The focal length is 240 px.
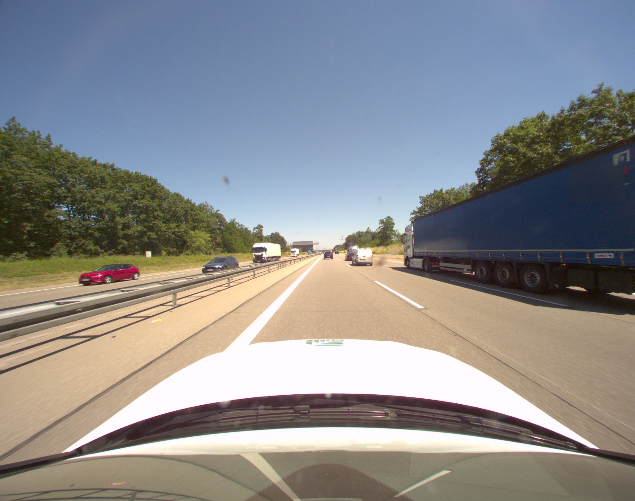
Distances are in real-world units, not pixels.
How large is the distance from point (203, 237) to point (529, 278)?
70700 millimetres

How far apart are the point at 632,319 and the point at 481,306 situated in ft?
8.70

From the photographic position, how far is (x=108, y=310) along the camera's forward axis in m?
4.52

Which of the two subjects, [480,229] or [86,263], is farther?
[86,263]

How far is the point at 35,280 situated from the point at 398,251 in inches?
2059

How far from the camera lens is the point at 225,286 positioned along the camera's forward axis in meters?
11.1

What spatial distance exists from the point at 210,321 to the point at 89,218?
175ft

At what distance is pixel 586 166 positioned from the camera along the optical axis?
6.34 m

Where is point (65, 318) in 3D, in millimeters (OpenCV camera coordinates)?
(-4038, 1083, 3740)

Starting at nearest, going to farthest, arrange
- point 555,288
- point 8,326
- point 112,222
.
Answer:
point 8,326, point 555,288, point 112,222

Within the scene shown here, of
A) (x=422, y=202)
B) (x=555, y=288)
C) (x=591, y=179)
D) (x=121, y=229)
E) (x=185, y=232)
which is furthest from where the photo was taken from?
(x=185, y=232)

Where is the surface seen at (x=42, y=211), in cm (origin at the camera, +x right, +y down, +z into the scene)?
(-3876, -514, 3297)

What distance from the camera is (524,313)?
18.0 feet

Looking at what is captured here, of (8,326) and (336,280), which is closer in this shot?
(8,326)

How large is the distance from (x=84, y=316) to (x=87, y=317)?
4 cm

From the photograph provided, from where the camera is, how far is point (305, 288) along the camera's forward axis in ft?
33.5

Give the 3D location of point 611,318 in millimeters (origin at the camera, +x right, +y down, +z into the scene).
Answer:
(6108, 1448, 5009)

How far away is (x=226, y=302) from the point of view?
7.41 m

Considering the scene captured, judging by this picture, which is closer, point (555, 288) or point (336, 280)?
point (555, 288)

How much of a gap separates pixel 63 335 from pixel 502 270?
13.2 meters

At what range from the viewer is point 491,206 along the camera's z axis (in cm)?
996

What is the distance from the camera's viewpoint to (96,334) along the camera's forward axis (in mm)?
4659

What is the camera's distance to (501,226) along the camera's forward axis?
941 cm
